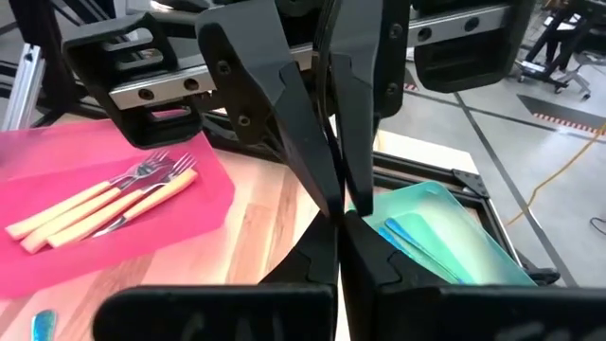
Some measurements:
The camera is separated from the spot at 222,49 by 110 mm.
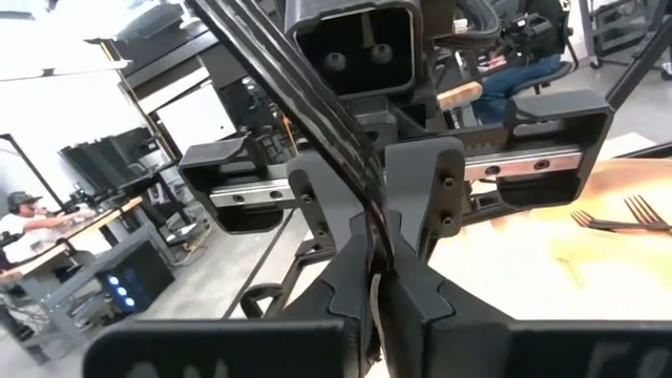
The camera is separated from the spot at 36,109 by 3477 mm.
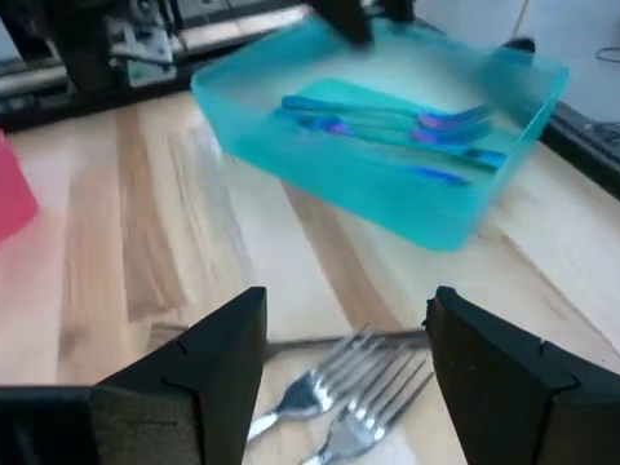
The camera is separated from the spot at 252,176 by 365 mm.
